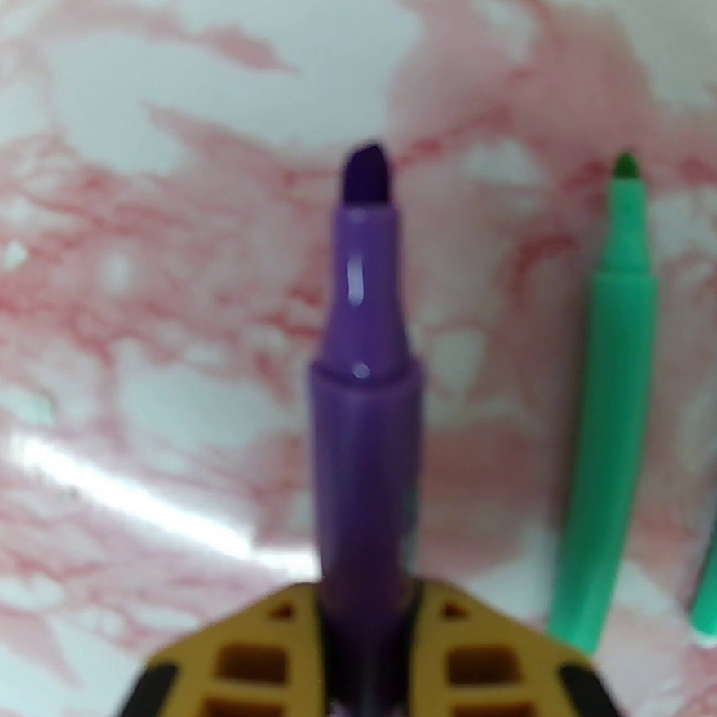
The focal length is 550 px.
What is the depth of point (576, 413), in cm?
11.5
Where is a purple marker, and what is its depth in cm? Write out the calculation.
Pixel: (367, 382)
Opposite edges: (314, 461), (418, 456)
Apparent size = sqrt((418 - 314)^2 + (461 - 456)^2) = 104 px
Actual size ≈ 1.2 cm
Depth = focal length * actual size / apparent size = 550 * 1.2 / 104 = 6.3 cm
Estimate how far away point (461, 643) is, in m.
0.066
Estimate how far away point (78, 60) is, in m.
0.099
